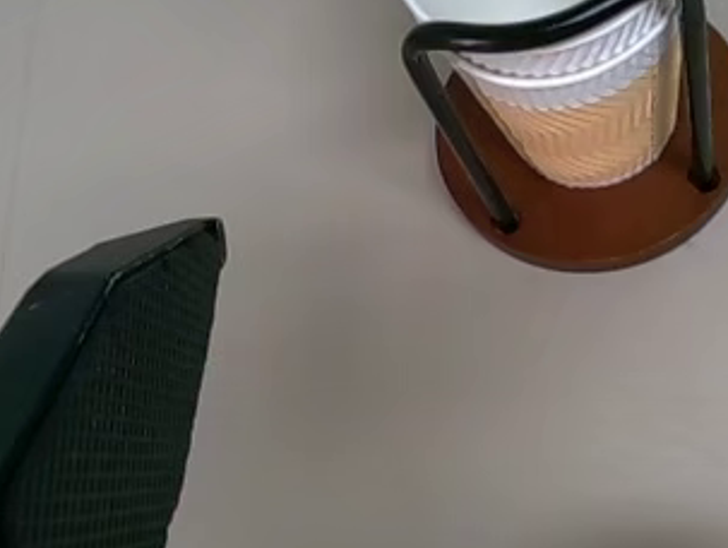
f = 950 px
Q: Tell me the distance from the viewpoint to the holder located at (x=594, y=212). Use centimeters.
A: 29.5 centimetres
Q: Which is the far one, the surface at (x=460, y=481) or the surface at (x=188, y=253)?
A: the surface at (x=460, y=481)
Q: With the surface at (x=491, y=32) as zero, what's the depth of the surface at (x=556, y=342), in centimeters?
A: 9.6 centimetres
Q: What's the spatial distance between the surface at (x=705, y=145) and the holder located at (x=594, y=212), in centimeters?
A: 4.5 centimetres
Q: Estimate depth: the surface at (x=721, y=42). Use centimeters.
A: 29.9 centimetres
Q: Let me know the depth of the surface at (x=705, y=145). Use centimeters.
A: 26.2 centimetres
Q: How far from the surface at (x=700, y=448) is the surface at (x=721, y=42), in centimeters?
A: 13.1 centimetres
